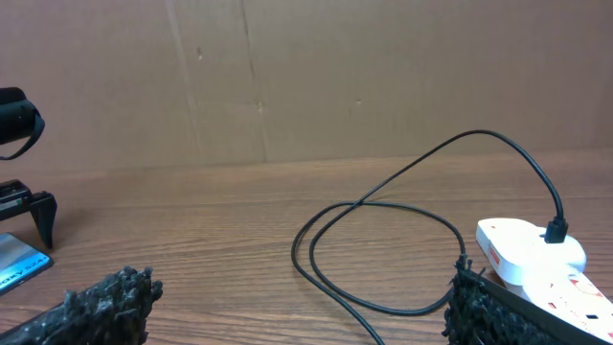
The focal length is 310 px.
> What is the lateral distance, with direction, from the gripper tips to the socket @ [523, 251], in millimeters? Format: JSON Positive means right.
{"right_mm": 193}
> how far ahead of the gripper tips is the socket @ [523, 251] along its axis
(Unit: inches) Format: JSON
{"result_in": 5.8}
